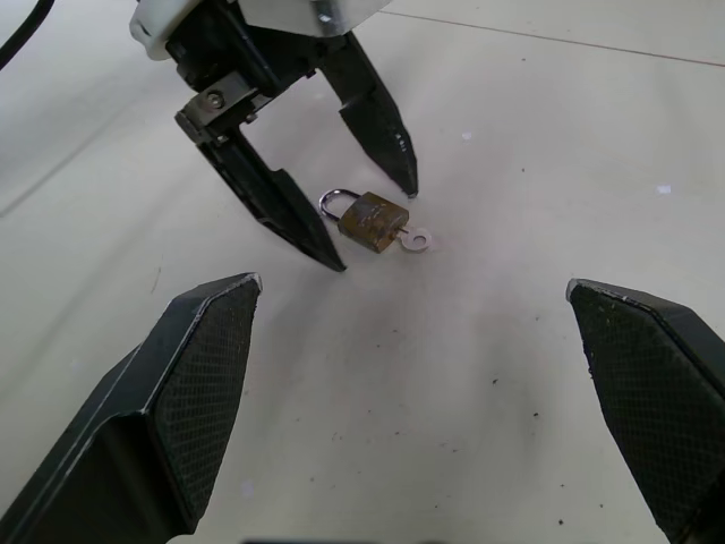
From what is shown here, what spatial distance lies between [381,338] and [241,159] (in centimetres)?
8.2

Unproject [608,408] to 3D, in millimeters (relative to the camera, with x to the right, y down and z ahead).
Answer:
(48, 26, 85)

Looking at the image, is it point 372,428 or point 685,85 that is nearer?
point 372,428

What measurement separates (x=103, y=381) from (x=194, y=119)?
0.342 feet

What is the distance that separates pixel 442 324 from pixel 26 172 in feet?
0.88

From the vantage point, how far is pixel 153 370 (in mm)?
63

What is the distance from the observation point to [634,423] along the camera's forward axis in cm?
7.7

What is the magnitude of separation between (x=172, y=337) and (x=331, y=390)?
9.5 centimetres

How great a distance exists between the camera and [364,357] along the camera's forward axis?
16.2 cm

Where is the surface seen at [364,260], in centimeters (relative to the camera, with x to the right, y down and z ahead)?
(0.3, -0.5, 18.7)

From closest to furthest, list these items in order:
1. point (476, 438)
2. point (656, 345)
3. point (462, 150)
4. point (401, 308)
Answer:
1. point (656, 345)
2. point (476, 438)
3. point (401, 308)
4. point (462, 150)

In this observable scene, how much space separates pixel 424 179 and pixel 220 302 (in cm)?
14.5

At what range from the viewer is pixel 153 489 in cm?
6.2

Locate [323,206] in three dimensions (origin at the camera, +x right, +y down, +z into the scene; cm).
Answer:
(-1.5, -2.9, 20.6)

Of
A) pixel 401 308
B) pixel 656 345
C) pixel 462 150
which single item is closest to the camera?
pixel 656 345

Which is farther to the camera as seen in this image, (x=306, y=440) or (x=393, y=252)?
(x=393, y=252)

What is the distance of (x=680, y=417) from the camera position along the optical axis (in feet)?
0.22

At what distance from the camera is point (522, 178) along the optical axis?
196 mm

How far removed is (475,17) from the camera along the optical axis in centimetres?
27.6

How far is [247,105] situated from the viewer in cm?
14.8

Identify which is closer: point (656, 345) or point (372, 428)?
point (656, 345)

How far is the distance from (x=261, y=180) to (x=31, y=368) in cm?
12.9

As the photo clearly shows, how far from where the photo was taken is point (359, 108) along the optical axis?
7.56 inches
